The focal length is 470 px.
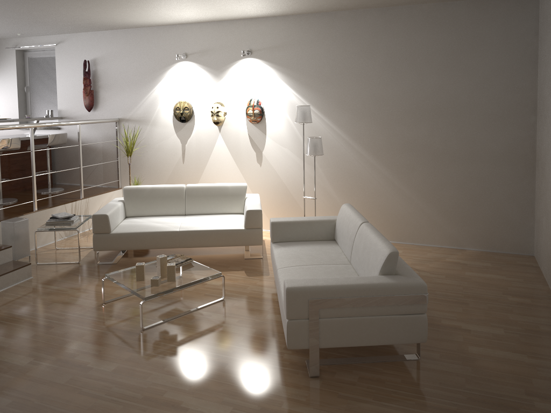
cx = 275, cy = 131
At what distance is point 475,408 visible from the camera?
2623mm

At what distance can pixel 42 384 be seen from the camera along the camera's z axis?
291 centimetres

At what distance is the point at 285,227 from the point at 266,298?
67 centimetres

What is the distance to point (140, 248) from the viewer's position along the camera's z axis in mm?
4928

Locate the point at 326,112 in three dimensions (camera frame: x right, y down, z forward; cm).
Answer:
(64, -24, 586)

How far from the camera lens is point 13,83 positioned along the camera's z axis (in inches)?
304

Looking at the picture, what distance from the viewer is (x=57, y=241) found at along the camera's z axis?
19.5 feet

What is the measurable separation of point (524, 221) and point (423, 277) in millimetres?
1479

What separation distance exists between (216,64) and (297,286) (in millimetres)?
4028

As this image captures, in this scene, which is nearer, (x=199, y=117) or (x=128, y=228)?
(x=128, y=228)

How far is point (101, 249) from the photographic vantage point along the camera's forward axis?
4902mm

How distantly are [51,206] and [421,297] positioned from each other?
186 inches

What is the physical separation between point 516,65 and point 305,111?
232 centimetres

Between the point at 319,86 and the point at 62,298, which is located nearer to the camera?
the point at 62,298

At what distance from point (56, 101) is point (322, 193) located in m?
4.61

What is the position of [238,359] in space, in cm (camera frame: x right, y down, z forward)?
(-25, 153, 316)

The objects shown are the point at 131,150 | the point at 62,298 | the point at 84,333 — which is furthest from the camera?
the point at 131,150

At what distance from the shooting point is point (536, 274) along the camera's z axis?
458 centimetres

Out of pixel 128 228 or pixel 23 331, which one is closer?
pixel 23 331

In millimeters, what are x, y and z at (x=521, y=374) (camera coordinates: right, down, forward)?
(1531, 1518, 2937)

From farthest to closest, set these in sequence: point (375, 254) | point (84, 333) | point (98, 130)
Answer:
point (98, 130)
point (84, 333)
point (375, 254)

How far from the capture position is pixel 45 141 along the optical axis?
732 centimetres

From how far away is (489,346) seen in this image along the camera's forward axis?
3278 millimetres
